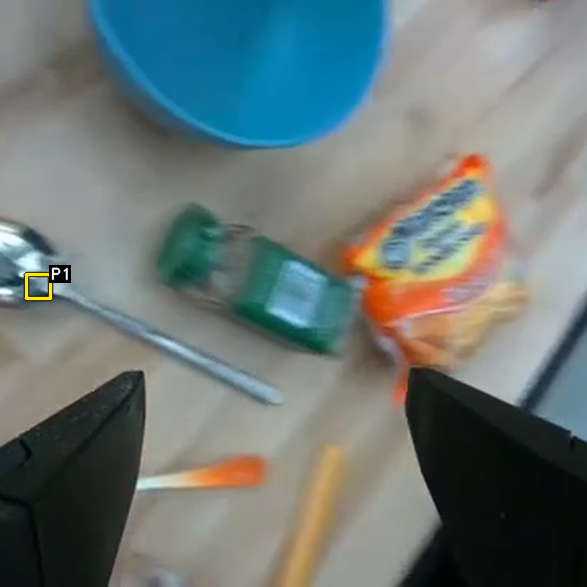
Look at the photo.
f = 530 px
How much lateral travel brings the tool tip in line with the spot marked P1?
The left/right displacement of the spot marked P1 relative to the tool tip is 0.102 meters left.

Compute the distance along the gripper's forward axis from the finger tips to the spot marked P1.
Along the tool axis, the spot marked P1 sits beyond the tool tip by 0.142 meters.

